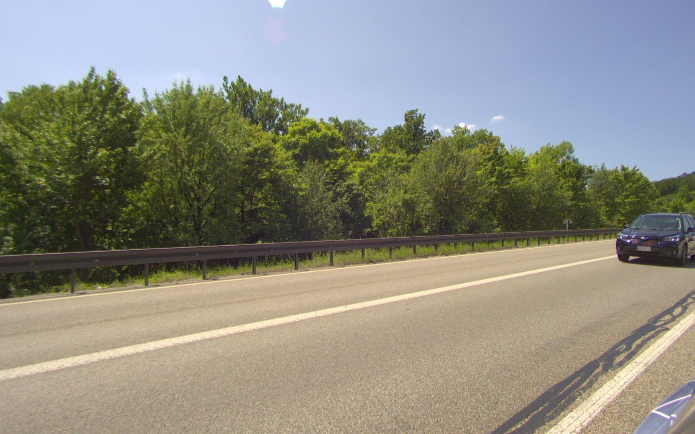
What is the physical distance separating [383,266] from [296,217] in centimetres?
1078

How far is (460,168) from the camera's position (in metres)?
23.9

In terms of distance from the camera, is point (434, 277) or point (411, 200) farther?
point (411, 200)

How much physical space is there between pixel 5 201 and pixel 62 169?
425 cm

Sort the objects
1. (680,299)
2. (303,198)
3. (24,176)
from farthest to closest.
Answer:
(303,198) → (24,176) → (680,299)

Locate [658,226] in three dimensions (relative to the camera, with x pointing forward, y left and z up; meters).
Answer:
(13.65, -10.59, -0.32)

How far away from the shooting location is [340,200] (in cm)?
2464

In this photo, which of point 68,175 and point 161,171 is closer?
point 68,175

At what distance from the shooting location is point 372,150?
48.2 m

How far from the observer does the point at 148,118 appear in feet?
44.1

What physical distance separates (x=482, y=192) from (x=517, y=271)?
55.4 feet

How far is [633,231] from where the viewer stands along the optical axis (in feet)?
44.2

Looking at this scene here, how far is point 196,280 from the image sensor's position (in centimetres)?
924

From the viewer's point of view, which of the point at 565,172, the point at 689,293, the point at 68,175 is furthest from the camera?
the point at 565,172

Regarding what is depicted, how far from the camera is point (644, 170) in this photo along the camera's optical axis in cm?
5777

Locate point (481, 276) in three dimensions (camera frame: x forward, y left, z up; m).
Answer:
(9.77, -3.27, -1.40)

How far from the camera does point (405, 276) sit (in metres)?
9.75

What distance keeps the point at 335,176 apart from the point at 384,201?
475cm

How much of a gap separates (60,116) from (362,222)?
1798cm

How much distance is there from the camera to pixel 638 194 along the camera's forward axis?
49.3 m

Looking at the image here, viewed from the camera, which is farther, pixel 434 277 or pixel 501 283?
pixel 434 277

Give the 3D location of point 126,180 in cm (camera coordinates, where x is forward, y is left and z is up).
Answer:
(1412, 785, 127)

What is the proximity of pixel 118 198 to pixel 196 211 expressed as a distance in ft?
8.73
